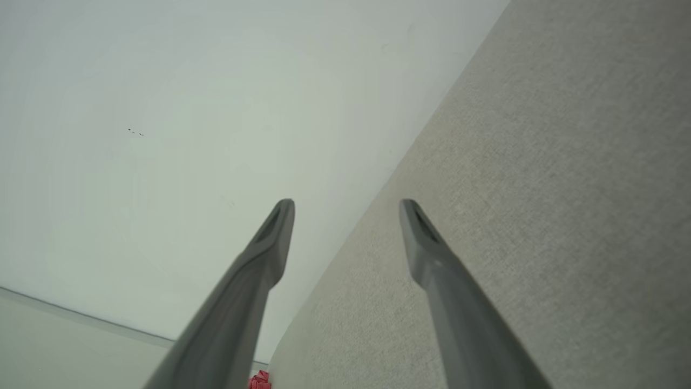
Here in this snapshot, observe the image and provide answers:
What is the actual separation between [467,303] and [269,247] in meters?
0.06

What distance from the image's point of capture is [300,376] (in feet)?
1.37

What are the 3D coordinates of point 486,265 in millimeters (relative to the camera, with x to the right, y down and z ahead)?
(104, 54, 192)

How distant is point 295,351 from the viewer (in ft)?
1.64

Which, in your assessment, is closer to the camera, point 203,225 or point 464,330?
point 464,330

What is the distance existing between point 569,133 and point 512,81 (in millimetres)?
100

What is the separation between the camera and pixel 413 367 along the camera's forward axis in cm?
21.5

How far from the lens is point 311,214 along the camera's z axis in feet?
2.23

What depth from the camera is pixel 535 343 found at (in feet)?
0.47

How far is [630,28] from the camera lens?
6.30 inches

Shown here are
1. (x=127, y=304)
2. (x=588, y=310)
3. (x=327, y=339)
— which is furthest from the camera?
(x=127, y=304)

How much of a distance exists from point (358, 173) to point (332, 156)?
2.92 inches

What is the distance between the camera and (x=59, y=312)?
0.89 metres

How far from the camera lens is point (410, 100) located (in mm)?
537

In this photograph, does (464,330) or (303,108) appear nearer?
(464,330)

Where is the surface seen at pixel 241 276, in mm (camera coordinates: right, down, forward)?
(-29, 23, 73)

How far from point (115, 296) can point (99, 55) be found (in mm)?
785

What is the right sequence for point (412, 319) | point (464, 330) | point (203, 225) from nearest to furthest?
point (464, 330) → point (412, 319) → point (203, 225)

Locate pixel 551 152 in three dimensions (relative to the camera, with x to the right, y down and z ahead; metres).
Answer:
(0.144, -0.028, 0.179)

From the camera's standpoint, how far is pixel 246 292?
0.229 feet

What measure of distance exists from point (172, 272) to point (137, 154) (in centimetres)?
39.0

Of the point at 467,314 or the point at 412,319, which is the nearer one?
the point at 467,314

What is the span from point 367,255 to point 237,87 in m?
0.42
